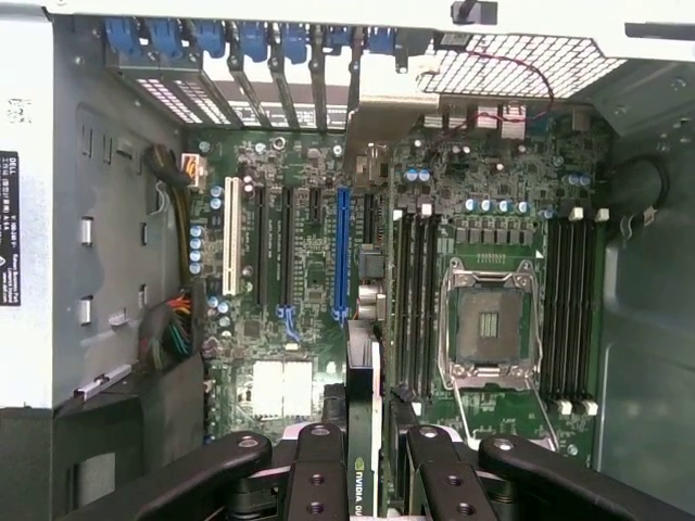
Tell me the distance from the viewpoint to point (555, 224).
[1] 172 mm [2] 327 mm [3] 1185 mm [4] 622 mm
[2] 327 mm
Assess if point (304, 389) is at a larger distance from the camera than point (429, 40).
[1] No [2] Yes
[2] Yes
For my depth test, please say which of point (321, 162) and point (332, 409) is the farther object.
[1] point (321, 162) [2] point (332, 409)
[1] point (321, 162)
